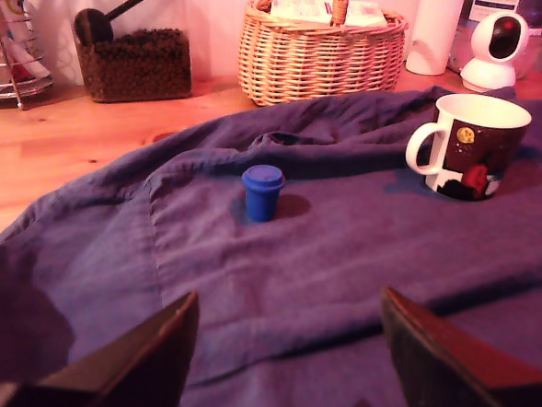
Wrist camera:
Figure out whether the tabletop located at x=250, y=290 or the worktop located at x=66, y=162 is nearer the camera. The tabletop
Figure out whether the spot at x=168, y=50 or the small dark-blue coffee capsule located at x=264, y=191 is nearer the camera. The small dark-blue coffee capsule located at x=264, y=191
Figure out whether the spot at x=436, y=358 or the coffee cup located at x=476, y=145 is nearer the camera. The spot at x=436, y=358
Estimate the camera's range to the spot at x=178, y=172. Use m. Approximately 0.381m
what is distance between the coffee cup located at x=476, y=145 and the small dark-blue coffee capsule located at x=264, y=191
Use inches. Approximately 7.6in
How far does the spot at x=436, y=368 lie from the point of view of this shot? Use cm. Approximately 8.9cm
